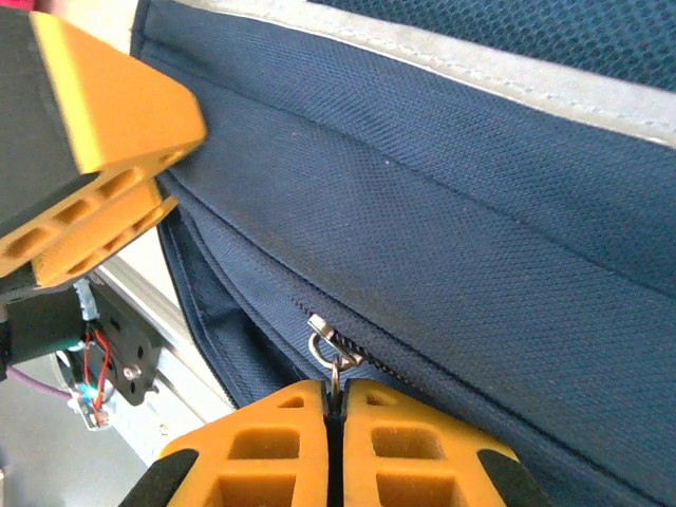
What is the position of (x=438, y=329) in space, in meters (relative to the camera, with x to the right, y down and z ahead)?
(0.020, 0.015, 0.081)

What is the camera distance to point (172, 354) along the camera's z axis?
0.303 meters

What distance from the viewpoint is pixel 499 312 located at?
0.077m

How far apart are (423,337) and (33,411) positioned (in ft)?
1.774

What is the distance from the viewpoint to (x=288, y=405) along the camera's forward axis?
0.079 m

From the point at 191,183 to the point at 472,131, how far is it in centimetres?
7.8

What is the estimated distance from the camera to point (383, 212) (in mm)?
90

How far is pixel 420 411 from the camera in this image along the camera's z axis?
2.95 inches

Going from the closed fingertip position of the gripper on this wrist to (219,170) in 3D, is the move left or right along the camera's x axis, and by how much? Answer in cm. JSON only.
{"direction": "left", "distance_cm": 3.3}

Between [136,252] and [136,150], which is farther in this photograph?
[136,252]

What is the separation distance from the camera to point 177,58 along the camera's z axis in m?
0.132

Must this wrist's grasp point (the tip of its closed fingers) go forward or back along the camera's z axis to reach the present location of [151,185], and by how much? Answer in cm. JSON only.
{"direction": "forward", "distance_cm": 3.7}

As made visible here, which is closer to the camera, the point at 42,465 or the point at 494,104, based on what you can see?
the point at 494,104

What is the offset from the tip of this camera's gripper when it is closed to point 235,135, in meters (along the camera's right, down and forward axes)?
(-0.029, -0.066, 0.022)

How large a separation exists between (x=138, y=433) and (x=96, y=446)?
0.274ft

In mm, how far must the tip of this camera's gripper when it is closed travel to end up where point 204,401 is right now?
230

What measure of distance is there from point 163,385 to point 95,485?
0.183m

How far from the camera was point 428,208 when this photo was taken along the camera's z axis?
0.087m

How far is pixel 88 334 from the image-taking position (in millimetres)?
342

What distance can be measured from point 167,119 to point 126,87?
0.46 inches

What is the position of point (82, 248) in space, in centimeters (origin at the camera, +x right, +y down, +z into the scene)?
(-7.6, -0.1, 12.4)

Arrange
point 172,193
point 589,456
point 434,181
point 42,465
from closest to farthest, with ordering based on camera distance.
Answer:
point 589,456, point 434,181, point 172,193, point 42,465

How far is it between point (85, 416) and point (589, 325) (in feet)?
1.305

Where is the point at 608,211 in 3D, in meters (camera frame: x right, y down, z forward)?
(0.047, -0.007, 0.071)

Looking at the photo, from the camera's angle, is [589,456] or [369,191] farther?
[369,191]

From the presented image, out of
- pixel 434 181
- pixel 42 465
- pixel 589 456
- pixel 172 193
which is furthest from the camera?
pixel 42 465

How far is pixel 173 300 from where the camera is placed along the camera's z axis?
0.962ft
